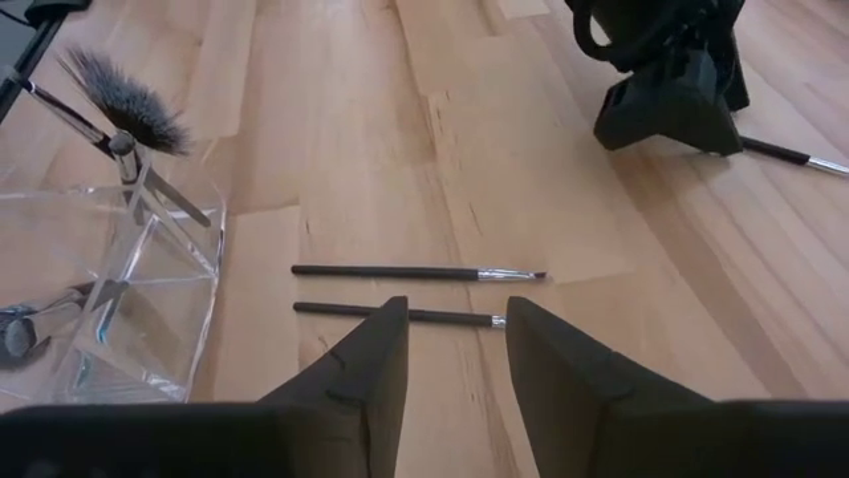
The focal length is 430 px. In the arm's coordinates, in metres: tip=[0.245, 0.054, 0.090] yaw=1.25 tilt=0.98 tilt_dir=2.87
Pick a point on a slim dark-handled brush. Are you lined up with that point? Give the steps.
Slim dark-handled brush: at (311, 307)
Going straight down, the gripper lands at: (462, 420)
Error right in the picture ≈ -0.078 m
Error up in the picture ≈ 0.058 m
Picture right, in the arm's axes = (cos(yaw), sin(yaw)) = (cos(1.25), sin(1.25)) = (0.315, 0.949)
Picture up, in the arm's axes = (-sin(yaw), cos(yaw)) = (-0.949, 0.315)
Move = error right × picture right + error up × picture up = -0.078 × (0.315, 0.949) + 0.058 × (-0.949, 0.315) = (-0.080, -0.056) m
Goal = tip + move = (0.245, 0.054) + (-0.080, -0.056) = (0.165, -0.002) m
Distance to move = √((-0.080)² + (-0.056)²) = 0.098 m
Lined up (within 0.02 m)? 0.098 ≥ 0.02, so no
